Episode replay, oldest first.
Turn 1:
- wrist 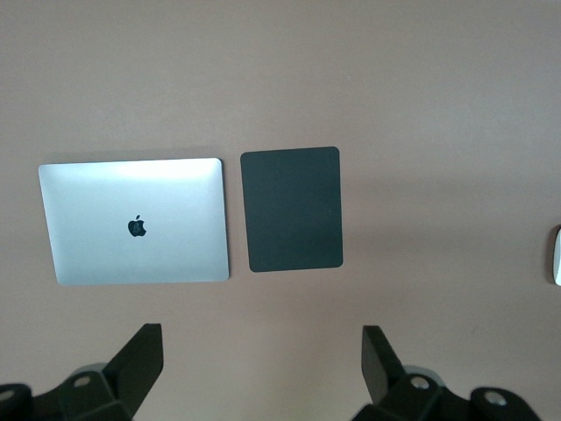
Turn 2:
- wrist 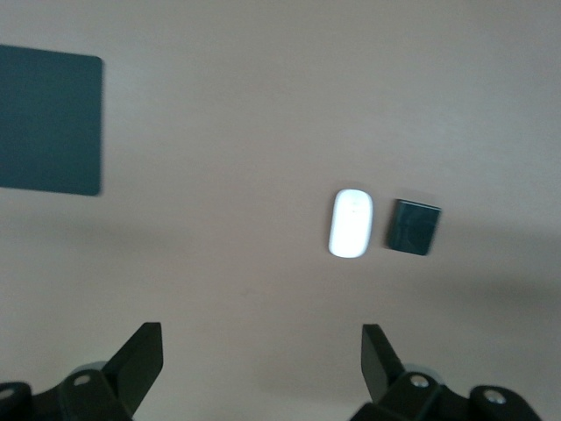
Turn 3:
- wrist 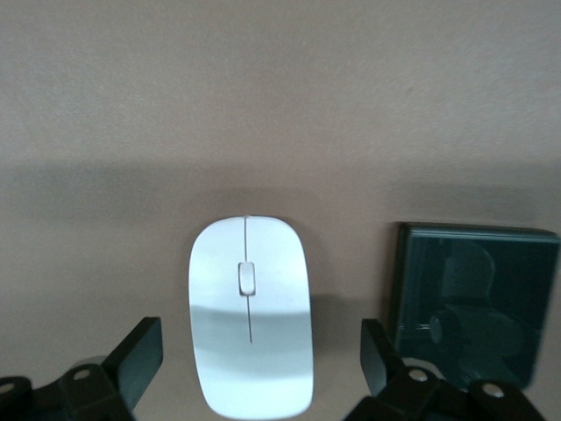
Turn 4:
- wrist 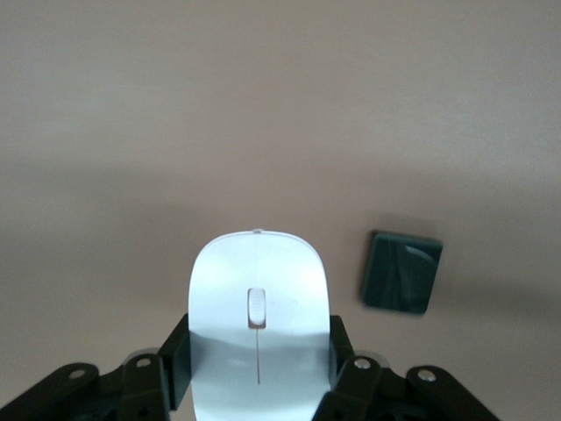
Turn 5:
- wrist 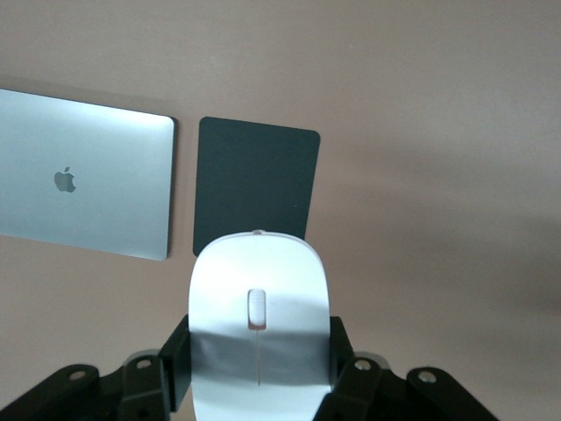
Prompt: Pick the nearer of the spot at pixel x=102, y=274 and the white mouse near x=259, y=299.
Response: the white mouse near x=259, y=299

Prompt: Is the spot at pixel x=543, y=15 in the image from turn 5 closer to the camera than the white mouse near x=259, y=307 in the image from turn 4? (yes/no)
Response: no

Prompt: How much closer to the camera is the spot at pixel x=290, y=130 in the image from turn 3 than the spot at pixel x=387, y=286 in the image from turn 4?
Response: 199 mm

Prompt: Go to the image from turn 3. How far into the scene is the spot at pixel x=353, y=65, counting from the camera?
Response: around 155 mm

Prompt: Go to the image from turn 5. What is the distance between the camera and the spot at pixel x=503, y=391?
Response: around 576 mm

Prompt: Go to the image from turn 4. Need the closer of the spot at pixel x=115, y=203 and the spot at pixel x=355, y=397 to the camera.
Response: the spot at pixel x=355, y=397

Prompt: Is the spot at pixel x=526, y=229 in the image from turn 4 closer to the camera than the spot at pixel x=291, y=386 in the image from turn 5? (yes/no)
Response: no

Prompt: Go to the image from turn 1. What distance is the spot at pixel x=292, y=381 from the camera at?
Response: around 638 mm

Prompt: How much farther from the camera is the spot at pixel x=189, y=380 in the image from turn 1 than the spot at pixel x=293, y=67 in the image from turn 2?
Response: 118 mm

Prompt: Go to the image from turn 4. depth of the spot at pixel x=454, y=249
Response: around 361 mm

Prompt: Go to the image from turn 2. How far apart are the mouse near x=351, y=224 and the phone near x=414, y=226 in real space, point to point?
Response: around 111 mm

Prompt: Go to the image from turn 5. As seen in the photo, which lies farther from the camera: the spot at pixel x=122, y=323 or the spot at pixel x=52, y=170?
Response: the spot at pixel x=122, y=323

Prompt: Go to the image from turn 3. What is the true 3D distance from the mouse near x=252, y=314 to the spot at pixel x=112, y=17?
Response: around 149 mm

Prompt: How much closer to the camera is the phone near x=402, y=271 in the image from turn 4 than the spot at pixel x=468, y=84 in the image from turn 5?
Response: 74 mm

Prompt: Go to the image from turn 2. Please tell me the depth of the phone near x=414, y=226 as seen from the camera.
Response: around 562 mm

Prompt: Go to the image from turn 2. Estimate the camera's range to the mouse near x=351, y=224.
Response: around 543 mm

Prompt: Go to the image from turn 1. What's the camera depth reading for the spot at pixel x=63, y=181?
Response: around 560 mm

